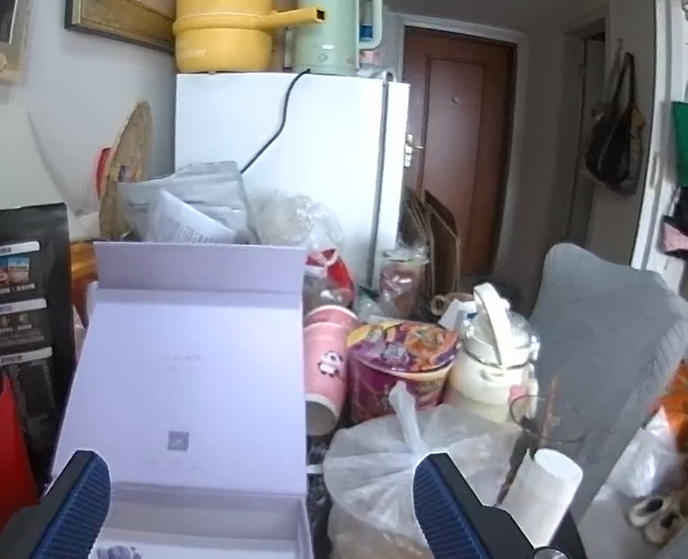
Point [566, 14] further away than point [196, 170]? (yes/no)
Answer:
yes
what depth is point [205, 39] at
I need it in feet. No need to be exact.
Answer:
3 ft
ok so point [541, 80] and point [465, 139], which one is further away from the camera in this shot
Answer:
point [465, 139]
